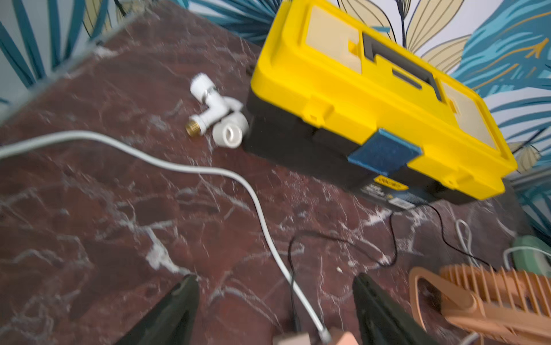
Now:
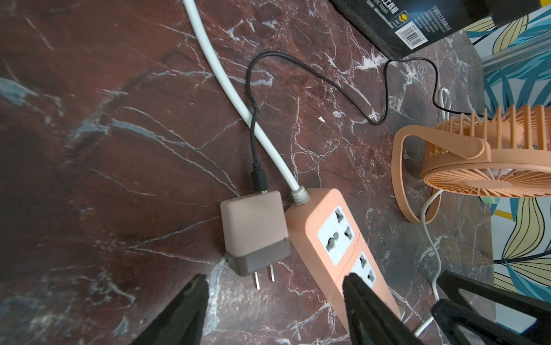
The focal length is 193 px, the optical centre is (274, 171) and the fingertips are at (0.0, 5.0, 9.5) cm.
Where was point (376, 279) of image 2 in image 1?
out of view
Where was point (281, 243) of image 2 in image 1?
out of view
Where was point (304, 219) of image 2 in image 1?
out of view
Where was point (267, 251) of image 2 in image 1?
out of view
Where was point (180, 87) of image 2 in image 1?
[255, 263]
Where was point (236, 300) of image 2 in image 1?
out of view
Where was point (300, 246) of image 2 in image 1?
out of view
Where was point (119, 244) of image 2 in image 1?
out of view
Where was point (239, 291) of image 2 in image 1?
out of view
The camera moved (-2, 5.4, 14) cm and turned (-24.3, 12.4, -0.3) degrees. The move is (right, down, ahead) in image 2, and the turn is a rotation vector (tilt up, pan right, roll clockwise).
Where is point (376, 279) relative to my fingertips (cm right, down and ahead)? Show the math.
In image 1: out of view, so can't triangulate
Depth ≈ 18.3 cm
Right of the camera ≈ 9.7 cm
Down from the camera ≈ 9.5 cm
From the fingertips = (right, down, depth) − fingertips = (9.7, 9.5, 18.3) − (0.0, 5.0, 9.5) = (9.7, 4.5, 8.8) cm
Between the fingers? no
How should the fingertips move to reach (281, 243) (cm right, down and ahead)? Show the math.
In image 1: out of view, so can't triangulate
Depth ≈ 13.6 cm
Right of the camera ≈ 0.5 cm
Down from the camera ≈ 4.7 cm
From the fingertips = (right, down, depth) − fingertips = (0.5, 4.7, 13.6) − (0.0, 5.0, 9.5) = (0.5, -0.3, 4.1) cm
Between the fingers? no
